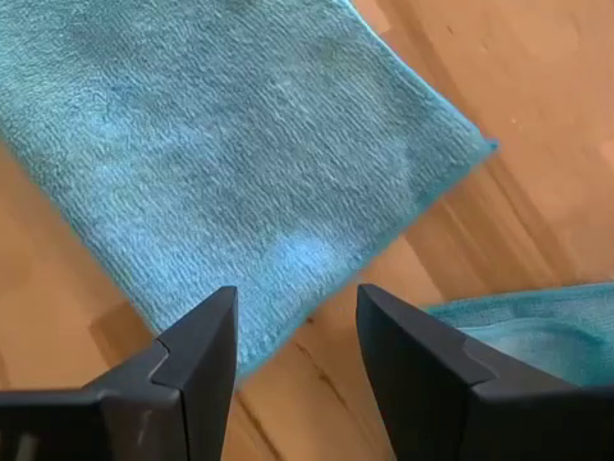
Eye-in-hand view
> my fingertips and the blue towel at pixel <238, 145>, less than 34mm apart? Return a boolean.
false
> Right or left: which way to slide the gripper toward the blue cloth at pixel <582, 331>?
Easy: right.
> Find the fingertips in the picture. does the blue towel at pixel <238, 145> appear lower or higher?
The blue towel at pixel <238, 145> is higher in the picture.
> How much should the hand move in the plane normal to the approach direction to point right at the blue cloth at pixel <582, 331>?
Move the gripper 115mm to the right and 37mm down.
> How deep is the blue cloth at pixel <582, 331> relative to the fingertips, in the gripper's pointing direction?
Close to 41mm.
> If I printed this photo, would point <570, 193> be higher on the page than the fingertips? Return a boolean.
True.
